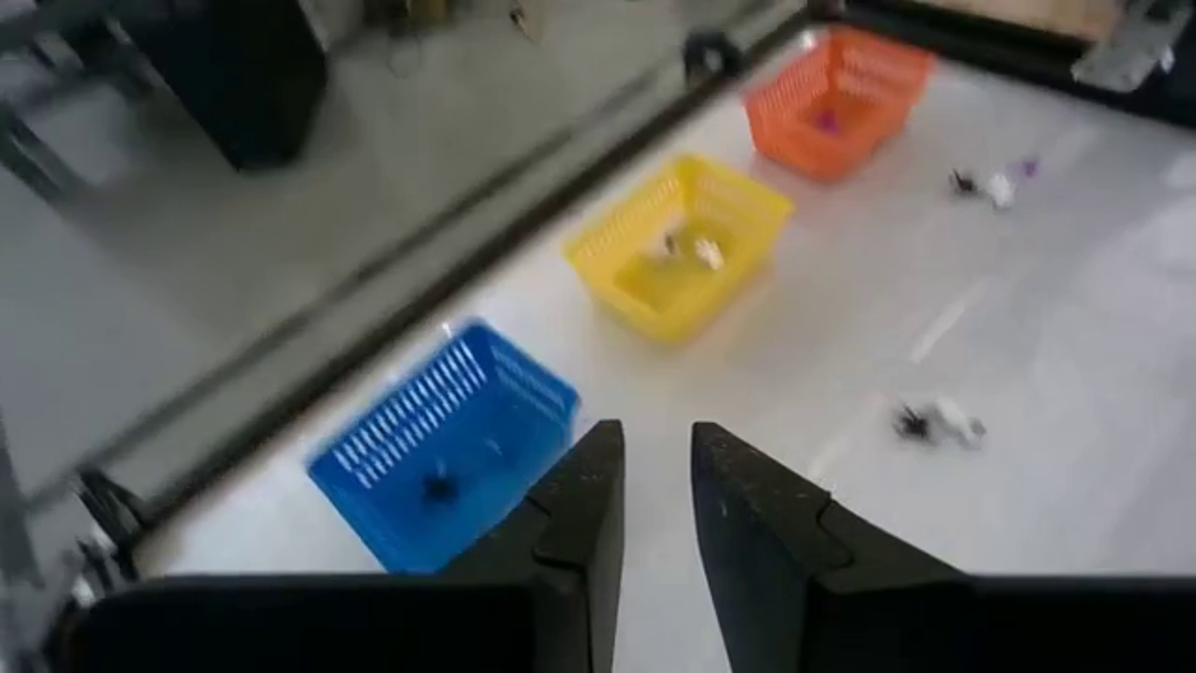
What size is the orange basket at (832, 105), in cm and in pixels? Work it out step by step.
Real size ≈ 16.5 cm
Edges: (769, 156), (908, 47)
Apparent size = √((908 - 769)² + (156 - 47)²) = 177 px
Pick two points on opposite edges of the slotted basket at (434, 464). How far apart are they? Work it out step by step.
Real size ≈ 15.3 cm
Edges: (355, 532), (544, 371)
Apparent size = √((544 - 355)² + (532 - 371)²) = 248 px
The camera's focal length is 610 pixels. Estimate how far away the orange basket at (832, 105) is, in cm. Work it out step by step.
Distance = focal length × real size / apparent size = 610 × 16.5 / 177 = 56.9 cm
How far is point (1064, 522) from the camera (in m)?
0.355
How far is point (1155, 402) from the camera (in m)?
0.389
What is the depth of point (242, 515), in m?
0.442
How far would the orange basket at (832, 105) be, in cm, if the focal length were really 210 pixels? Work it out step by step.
Distance = focal length × real size / apparent size = 210 × 16.5 / 177 = 19.6 cm
